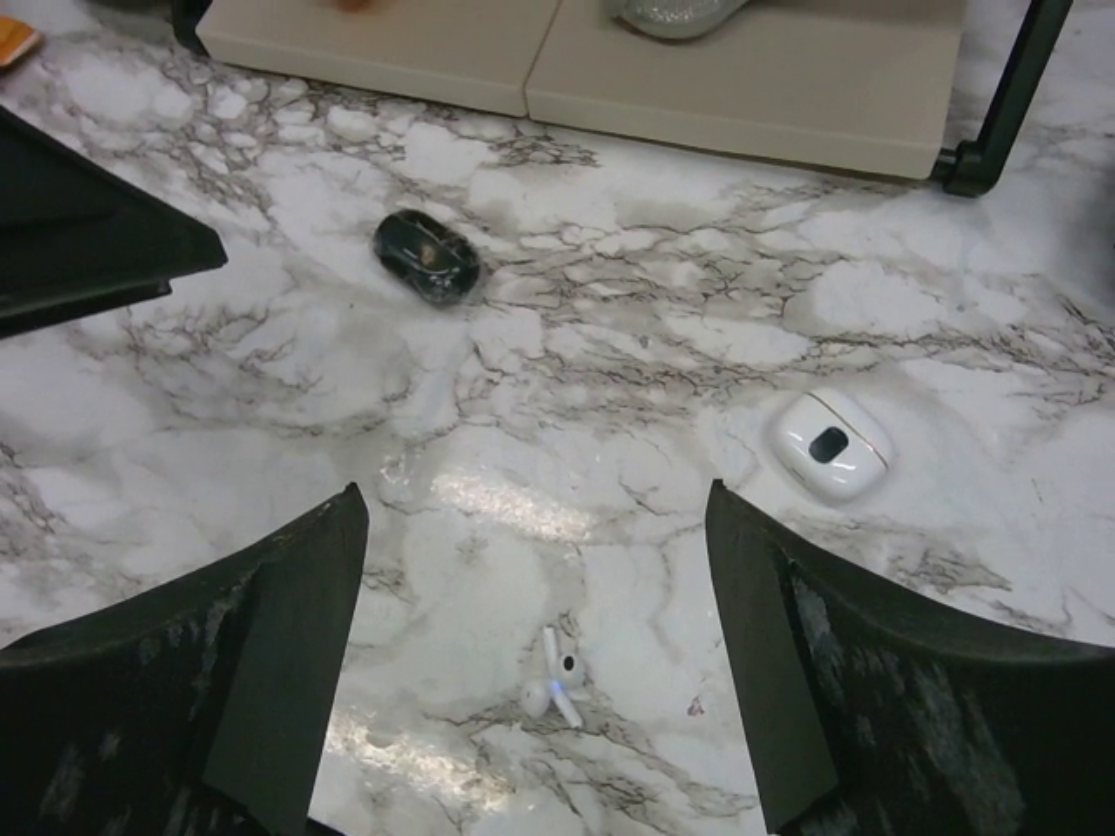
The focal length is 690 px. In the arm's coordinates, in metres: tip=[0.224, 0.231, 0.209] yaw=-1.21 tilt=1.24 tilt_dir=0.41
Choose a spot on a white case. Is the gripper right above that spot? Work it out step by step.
White case: pixel (830, 448)
Spot straight below the gripper: (606, 604)
Gap right in the picture ≈ 0.108 m
Gap up in the picture ≈ 0.065 m
Picture right, in the arm's axes = (cos(yaw), sin(yaw)) = (cos(-1.21), sin(-1.21)) = (0.353, -0.936)
Picture up, in the arm's axes = (-sin(yaw), cos(yaw)) = (0.936, 0.353)
Move = gap right · picture right + gap up · picture up = 0.108 · (0.353, -0.936) + 0.065 · (0.936, 0.353) = (0.099, -0.078) m
New position = tip + move = (0.224, 0.231) + (0.099, -0.078) = (0.323, 0.153) m
Length of the move = √(0.099² + (-0.078)²) = 0.126 m
Lined up (within 0.02 m)? 0.126 ≥ 0.02, so no
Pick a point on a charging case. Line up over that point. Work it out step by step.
Charging case: pixel (429, 258)
Spot straight below the gripper: (606, 604)
Gap right in the picture ≈ -0.088 m
Gap up in the picture ≈ 0.182 m
Picture right, in the arm's axes = (cos(yaw), sin(yaw)) = (cos(-1.21), sin(-1.21)) = (0.353, -0.936)
Picture up, in the arm's axes = (-sin(yaw), cos(yaw)) = (0.936, 0.353)
Move = gap right · picture right + gap up · picture up = -0.088 · (0.353, -0.936) + 0.182 · (0.936, 0.353) = (0.139, 0.147) m
New position = tip + move = (0.224, 0.231) + (0.139, 0.147) = (0.363, 0.378) m
Length of the move = √(0.139² + 0.147²) = 0.202 m
Lined up to begin with (within 0.02 m)? 0.202 ≥ 0.02, so no
